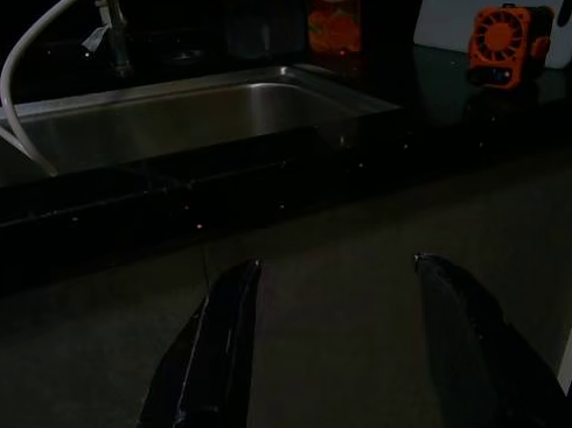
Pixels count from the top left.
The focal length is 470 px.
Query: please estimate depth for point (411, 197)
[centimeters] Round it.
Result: It's roughly 48 cm from the lens.
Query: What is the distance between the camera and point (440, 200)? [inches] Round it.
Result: Around 19 in.
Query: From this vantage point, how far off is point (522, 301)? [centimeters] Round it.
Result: 64 cm.
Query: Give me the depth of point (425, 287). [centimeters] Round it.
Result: Maybe 11 cm.
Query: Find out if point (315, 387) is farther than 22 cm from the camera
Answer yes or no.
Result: yes
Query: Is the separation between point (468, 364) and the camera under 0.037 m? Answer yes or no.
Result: no
